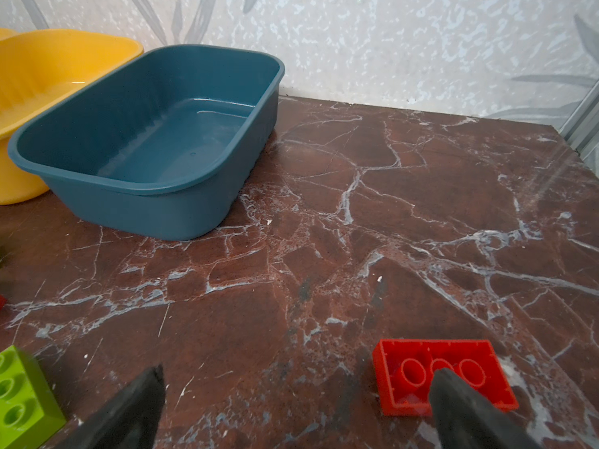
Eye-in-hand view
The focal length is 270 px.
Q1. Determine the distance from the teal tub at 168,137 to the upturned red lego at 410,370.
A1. 31 centimetres

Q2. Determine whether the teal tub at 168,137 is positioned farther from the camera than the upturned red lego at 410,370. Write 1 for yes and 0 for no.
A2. 1

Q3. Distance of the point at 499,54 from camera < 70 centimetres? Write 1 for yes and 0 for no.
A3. 1

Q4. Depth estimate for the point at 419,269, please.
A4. 22 centimetres

